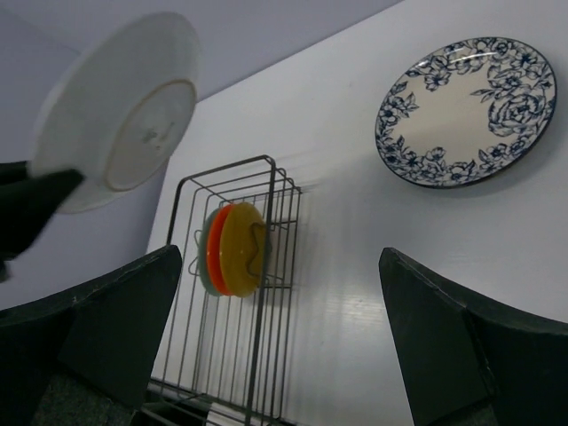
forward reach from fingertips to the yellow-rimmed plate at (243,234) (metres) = 0.23
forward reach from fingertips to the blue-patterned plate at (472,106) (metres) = 0.31
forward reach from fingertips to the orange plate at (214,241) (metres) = 0.21
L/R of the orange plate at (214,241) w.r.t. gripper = left
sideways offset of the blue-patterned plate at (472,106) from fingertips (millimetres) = right by 237
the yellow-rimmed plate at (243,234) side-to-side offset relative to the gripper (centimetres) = left by 7
